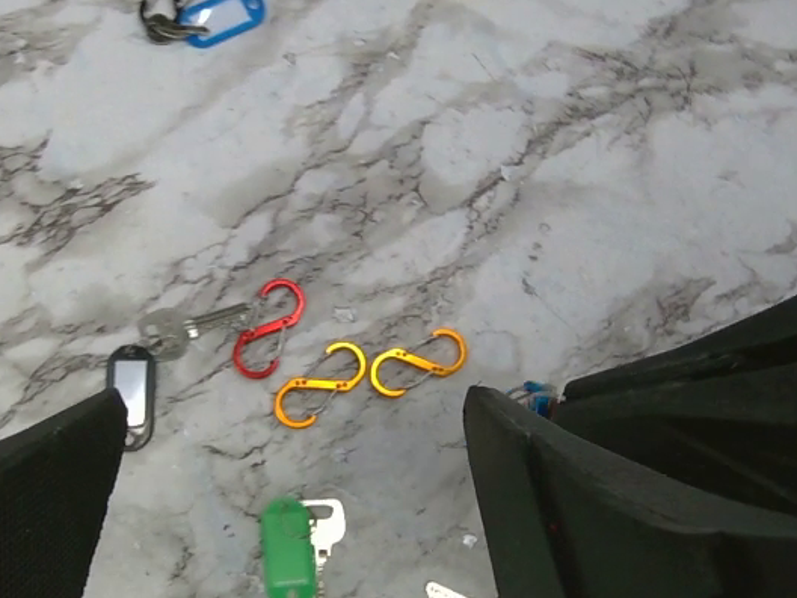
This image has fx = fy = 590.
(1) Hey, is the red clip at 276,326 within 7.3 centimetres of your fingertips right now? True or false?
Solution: False.
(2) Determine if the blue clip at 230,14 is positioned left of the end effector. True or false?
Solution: True.
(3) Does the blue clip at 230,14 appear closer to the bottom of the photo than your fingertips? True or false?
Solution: False.
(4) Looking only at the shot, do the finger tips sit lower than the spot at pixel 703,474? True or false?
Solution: False.
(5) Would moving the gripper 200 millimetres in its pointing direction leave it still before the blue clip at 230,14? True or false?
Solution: True.
